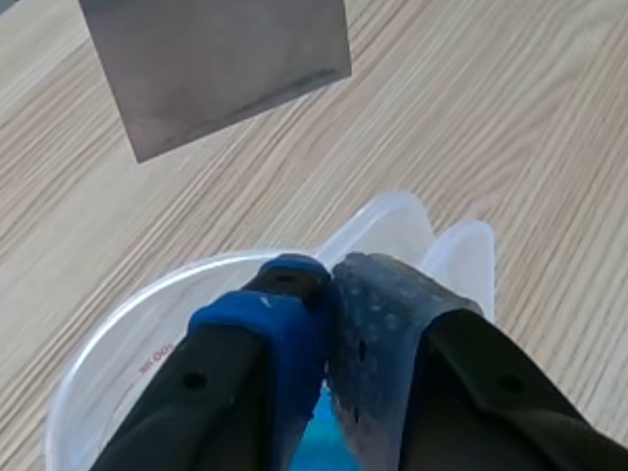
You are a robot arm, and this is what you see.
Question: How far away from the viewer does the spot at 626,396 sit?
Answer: 0.264 m.

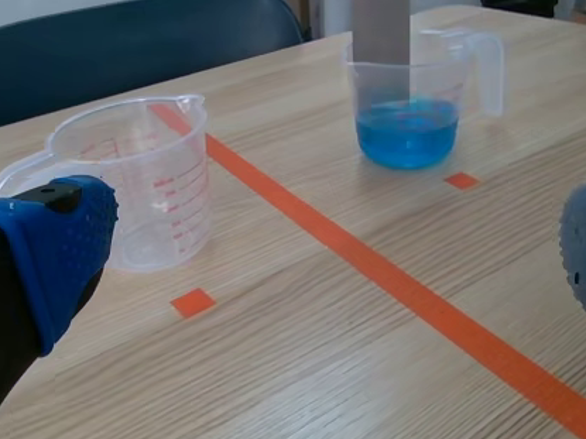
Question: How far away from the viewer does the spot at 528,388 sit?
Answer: 0.249 m.

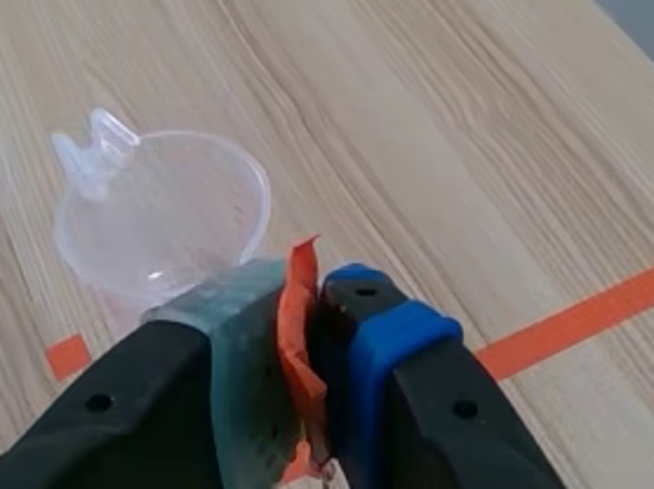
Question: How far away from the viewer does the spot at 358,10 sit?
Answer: 0.611 m.

